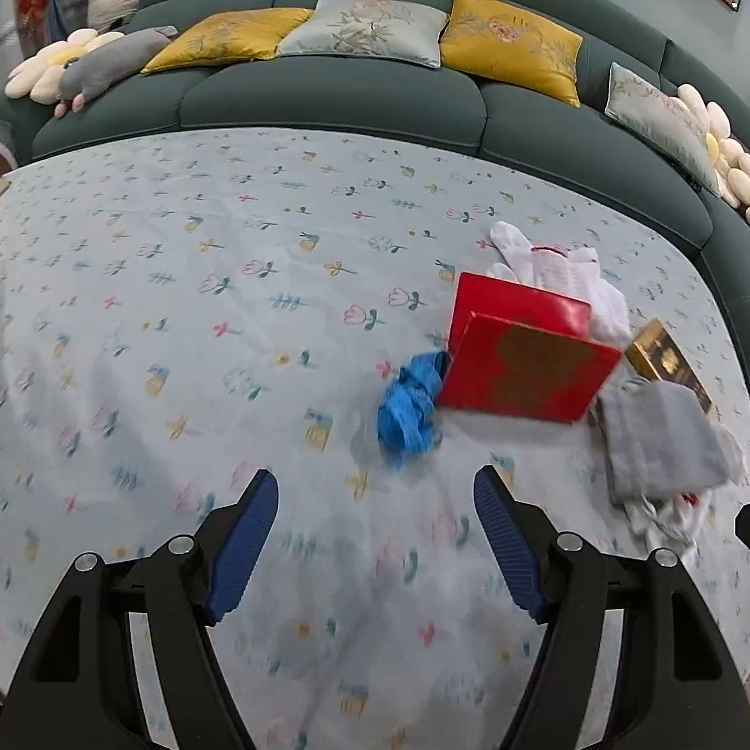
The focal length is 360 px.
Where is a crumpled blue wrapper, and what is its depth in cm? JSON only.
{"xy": [408, 407], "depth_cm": 16.2}
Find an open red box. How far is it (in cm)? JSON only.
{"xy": [523, 355], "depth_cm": 15.9}
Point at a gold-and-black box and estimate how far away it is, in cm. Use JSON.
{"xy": [662, 361], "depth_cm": 20.3}
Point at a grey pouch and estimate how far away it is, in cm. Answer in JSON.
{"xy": [656, 442], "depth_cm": 15.9}
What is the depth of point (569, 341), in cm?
15.2
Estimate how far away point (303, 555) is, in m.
0.143
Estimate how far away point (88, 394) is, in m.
0.164
